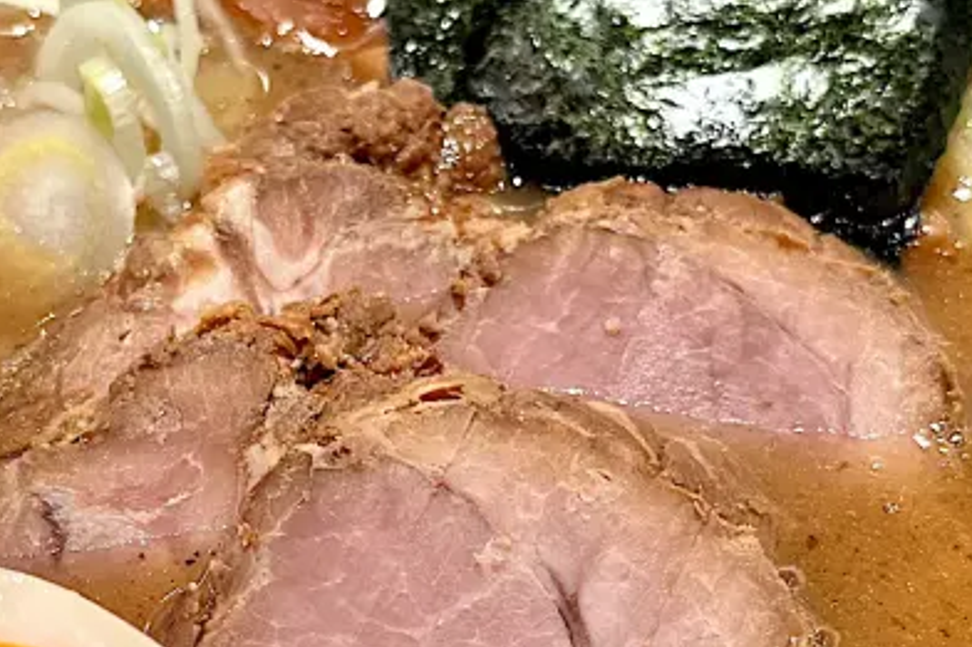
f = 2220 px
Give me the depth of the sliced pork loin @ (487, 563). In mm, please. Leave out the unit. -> 183
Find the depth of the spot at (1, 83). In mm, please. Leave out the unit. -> 234
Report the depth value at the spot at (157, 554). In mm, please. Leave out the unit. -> 188
